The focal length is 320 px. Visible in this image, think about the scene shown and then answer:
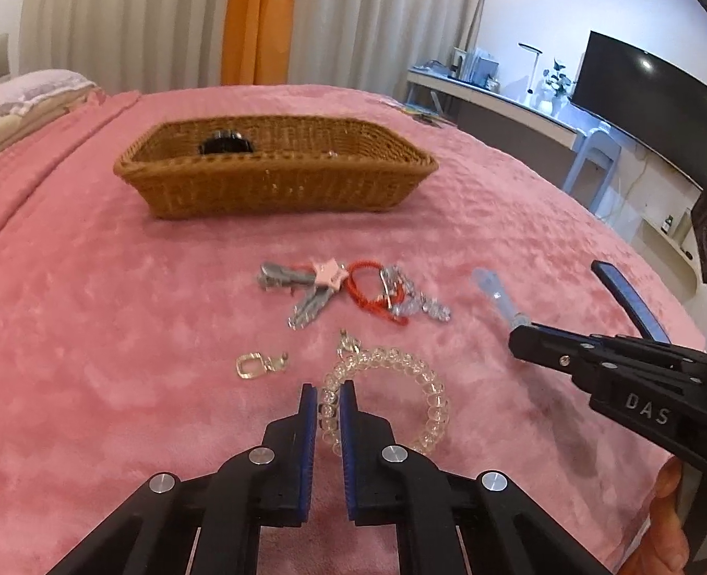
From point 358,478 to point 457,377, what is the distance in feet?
0.381

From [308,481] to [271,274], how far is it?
0.464 ft

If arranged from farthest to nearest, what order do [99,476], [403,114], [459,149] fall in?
[403,114], [459,149], [99,476]

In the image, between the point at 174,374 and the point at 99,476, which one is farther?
the point at 174,374

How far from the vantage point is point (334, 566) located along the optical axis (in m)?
0.087

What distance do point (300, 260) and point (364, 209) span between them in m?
0.104

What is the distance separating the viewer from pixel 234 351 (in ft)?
0.518

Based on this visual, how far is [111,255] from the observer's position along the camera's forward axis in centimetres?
19.8

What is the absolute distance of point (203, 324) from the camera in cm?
16.7

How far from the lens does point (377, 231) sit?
0.280 meters

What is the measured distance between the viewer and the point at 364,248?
0.836 feet

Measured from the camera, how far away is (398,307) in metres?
0.205

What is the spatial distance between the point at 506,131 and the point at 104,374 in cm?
217.1

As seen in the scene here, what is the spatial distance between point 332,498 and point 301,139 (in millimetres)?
386

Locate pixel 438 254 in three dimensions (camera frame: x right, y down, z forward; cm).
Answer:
(7.3, -2.9, 27.1)

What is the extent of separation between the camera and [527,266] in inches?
11.52

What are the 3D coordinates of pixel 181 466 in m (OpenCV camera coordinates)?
(-0.072, 0.074, 0.105)

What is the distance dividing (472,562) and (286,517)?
1.90 inches

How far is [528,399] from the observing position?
166 millimetres

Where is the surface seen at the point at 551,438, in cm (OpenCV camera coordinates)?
(11.7, 8.3, 14.5)

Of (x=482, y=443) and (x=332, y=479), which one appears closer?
(x=332, y=479)

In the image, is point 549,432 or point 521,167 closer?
point 549,432

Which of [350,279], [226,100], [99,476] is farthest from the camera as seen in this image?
[226,100]
